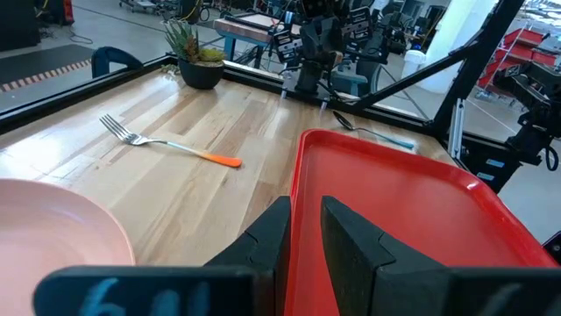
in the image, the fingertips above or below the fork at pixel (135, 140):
below
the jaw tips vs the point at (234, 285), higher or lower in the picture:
higher
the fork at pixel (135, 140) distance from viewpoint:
410 mm
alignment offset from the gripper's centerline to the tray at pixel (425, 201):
216 mm right, then 159 mm down
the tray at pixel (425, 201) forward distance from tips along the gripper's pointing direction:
305 mm
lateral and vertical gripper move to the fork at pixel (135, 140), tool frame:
225 mm left, then 56 mm down
